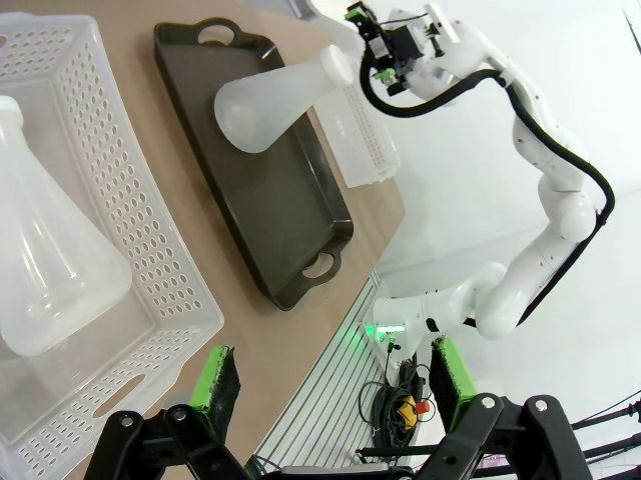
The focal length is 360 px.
**Question:** Kindly provide the distance between pixel column 476, row 124 and pixel column 398, row 395. In centimeters, please.
**Answer:** 123.1 centimeters

**Question:** Kindly provide the distance between pixel column 455, row 422 and pixel column 444, row 404. In centimeters, please.
**Answer:** 1.7 centimeters

**Question:** Kindly provide the distance between pixel column 101, row 21 and pixel column 419, row 226. In centimeters, please.
**Answer:** 170.4 centimeters

**Question:** what depth is pixel column 444, row 404 at
In centimeters, please.
**Answer:** 11.3 centimeters

**Question:** What's nearer the camera in this picture, pixel column 476, row 124 or pixel column 419, row 226?
**Answer:** Pixel column 476, row 124

**Question:** how about pixel column 455, row 422, is it farther than 6.3 centimeters from the camera
(yes/no)
**Answer:** Yes

